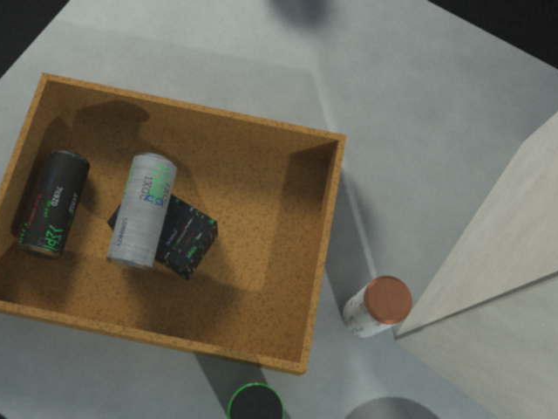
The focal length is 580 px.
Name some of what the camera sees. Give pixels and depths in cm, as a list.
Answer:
- can (54, 205): 71.1 cm

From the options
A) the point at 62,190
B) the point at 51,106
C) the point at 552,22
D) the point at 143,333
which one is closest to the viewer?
the point at 143,333

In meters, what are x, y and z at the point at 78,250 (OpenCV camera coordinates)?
(-0.260, 0.053, 0.747)

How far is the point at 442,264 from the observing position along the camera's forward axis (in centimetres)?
78.0

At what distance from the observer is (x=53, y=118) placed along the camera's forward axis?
2.583ft

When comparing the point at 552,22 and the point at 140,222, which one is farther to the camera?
the point at 552,22

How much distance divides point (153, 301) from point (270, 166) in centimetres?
24.1

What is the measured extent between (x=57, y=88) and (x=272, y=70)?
0.990 ft

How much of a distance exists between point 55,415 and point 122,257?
0.705 ft

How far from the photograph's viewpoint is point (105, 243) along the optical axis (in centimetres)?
75.3

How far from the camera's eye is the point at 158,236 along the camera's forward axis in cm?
67.7

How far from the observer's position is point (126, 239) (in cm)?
65.3

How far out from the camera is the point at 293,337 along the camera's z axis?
0.735m

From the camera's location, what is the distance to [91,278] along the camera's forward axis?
0.738 m

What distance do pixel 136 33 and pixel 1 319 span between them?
0.443 meters

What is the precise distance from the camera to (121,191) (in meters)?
0.777

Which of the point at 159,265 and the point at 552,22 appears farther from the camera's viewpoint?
the point at 552,22

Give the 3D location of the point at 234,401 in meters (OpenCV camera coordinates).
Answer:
(-0.046, 0.199, 0.603)
